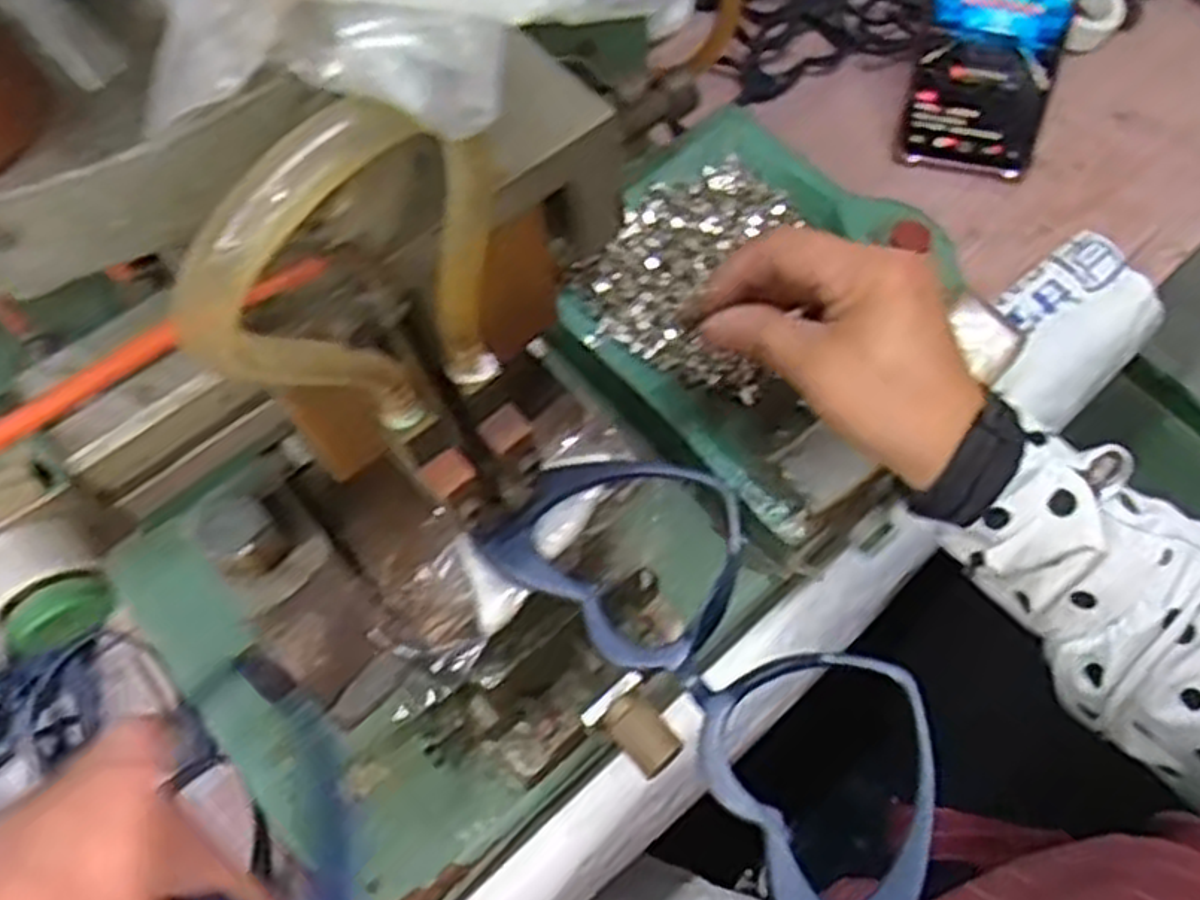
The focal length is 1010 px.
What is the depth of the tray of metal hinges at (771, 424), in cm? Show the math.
Edge pixels: (561, 293), (879, 480)
Real span ≈ 16.9 cm
Span in pixels = √((879 − 561)² + (480 − 293)²) = 369 px
Distance = focal length × real span ÷ span in pixels = 1010 × 16.9 ÷ 369 = 46.3 cm
